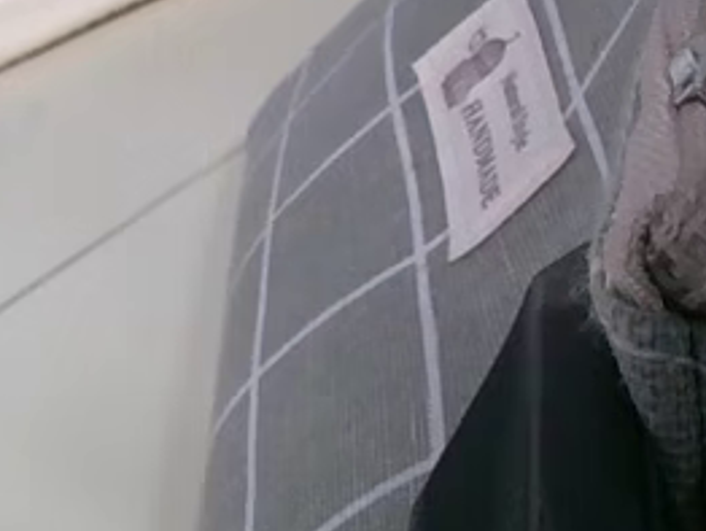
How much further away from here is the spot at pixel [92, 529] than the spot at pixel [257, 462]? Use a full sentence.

The depth gap between the spot at pixel [257, 462] and the farther spot at pixel [92, 529] is 0.030 m.

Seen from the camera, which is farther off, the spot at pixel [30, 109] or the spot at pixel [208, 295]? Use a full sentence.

Between the spot at pixel [30, 109] and the spot at pixel [208, 295], the greater distance from the camera belongs to the spot at pixel [30, 109].

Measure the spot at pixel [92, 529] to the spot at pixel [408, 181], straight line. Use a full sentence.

The real-world distance between the spot at pixel [92, 529] and the spot at pixel [408, 181] is approximately 0.082 m.

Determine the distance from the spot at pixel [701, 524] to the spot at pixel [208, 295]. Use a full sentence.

The straight-line distance between the spot at pixel [701, 524] and the spot at pixel [208, 295] is 0.177 m.

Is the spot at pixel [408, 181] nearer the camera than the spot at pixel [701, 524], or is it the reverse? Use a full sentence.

Out of the spot at pixel [408, 181] and the spot at pixel [701, 524], closest to the camera is the spot at pixel [701, 524].

